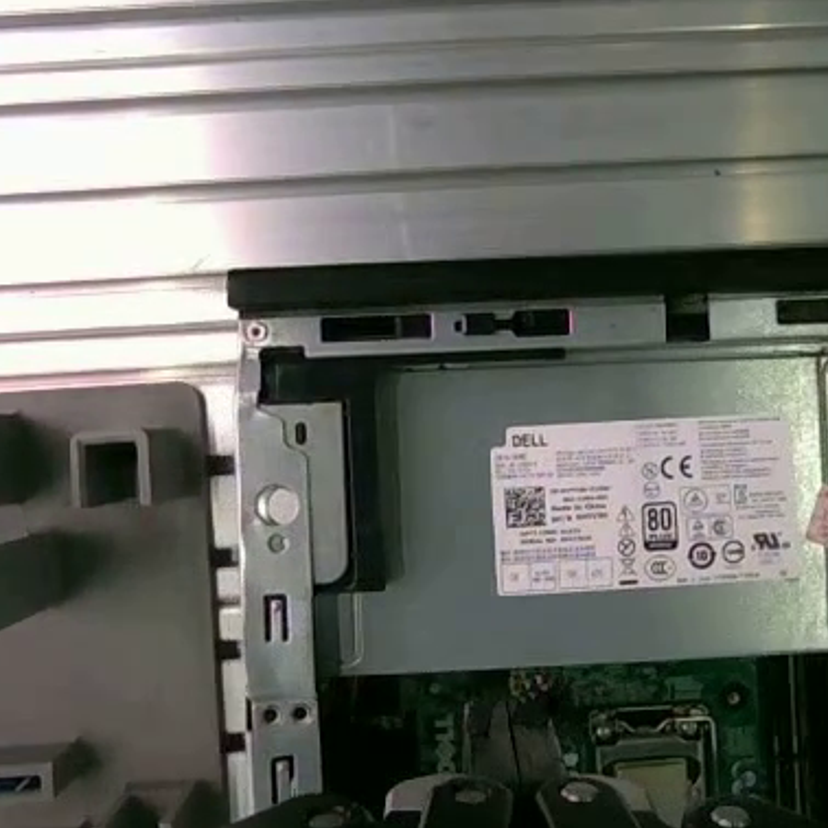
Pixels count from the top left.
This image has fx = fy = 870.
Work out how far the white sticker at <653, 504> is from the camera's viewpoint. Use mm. roughly 219 mm
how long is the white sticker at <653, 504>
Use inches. roughly 3.1 in
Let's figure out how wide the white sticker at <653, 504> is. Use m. roughly 0.042 m
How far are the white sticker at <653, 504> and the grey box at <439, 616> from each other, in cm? roughly 6.1 cm
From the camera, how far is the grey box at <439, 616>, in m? roughly 0.217 m
